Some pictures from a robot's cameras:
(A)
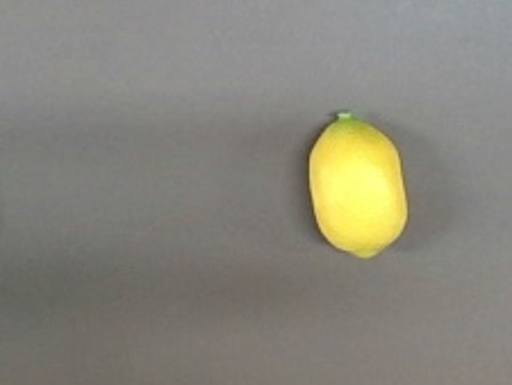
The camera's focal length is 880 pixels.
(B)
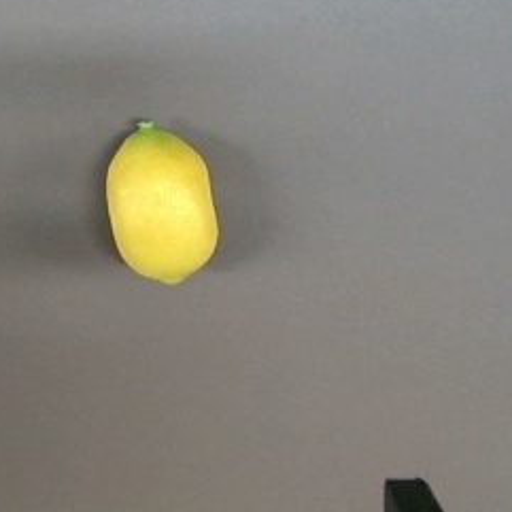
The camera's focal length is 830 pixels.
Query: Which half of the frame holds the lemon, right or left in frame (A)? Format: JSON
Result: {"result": "right"}
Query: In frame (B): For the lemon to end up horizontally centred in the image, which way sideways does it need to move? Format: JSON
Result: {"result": "right"}
